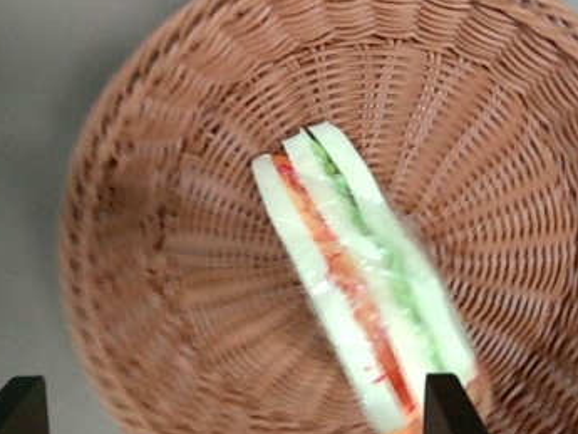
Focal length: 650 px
Input: Depth-wise, which is further back, pixel (191, 364) or pixel (379, 9)?
A. pixel (191, 364)
B. pixel (379, 9)
Output: A. pixel (191, 364)
Input: Pixel (540, 205) is how far from pixel (446, 248)?
A. 0.084 metres
B. 0.021 metres
C. 0.053 metres
D. 0.034 metres
Output: C. 0.053 metres
Input: If you measured from the camera, how much farther would pixel (540, 205) be than pixel (563, 36)?
A. 0.042 metres
B. 0.063 metres
Output: B. 0.063 metres
Input: Depth reading at pixel (446, 248)?
A. 0.071 metres
B. 0.155 metres
C. 0.033 metres
D. 0.337 metres
Output: D. 0.337 metres
Input: Which is closer: pixel (280, 71), pixel (433, 307)?
A. pixel (433, 307)
B. pixel (280, 71)
Output: A. pixel (433, 307)
